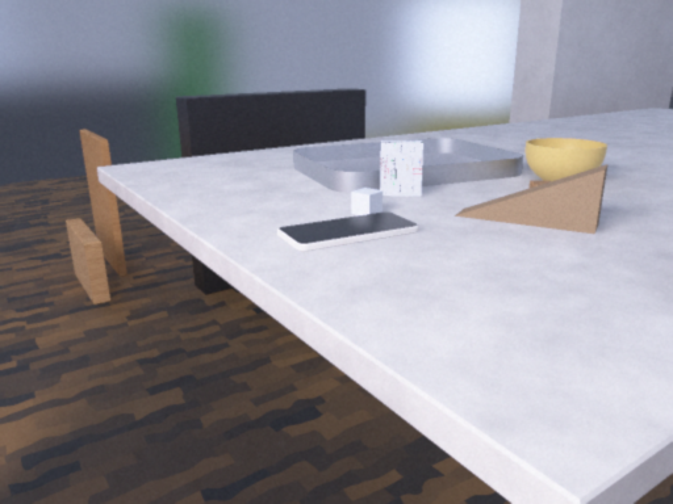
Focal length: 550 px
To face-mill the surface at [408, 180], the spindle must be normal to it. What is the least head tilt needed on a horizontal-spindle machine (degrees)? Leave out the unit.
0

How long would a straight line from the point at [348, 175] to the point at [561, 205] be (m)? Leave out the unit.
0.31

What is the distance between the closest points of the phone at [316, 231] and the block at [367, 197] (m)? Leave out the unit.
0.01

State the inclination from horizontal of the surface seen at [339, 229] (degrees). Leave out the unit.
0

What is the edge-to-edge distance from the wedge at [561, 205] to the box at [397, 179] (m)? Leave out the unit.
0.08

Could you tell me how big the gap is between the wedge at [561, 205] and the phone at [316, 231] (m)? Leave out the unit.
0.07

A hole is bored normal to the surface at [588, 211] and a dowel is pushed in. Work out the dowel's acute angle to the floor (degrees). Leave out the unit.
0

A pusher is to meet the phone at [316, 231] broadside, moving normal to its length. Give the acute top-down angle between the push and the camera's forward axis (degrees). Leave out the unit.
26

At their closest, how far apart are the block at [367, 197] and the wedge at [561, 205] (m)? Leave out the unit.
0.09

